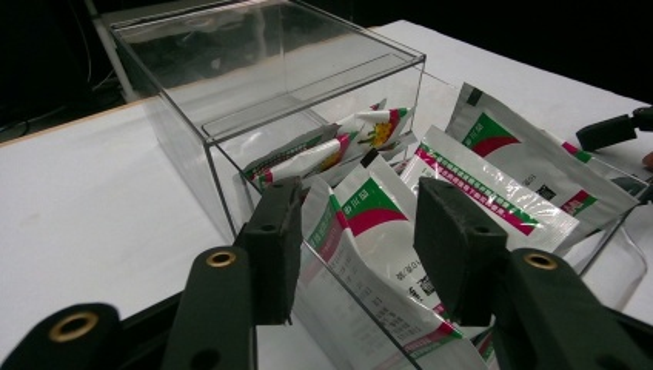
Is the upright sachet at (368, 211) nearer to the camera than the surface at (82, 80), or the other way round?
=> upright sachet at (368, 211)
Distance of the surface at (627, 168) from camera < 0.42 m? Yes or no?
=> Yes.
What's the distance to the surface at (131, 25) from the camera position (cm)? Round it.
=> 26
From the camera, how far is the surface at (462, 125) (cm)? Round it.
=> 18
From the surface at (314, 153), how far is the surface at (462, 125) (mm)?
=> 82
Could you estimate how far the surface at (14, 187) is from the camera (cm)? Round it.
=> 29
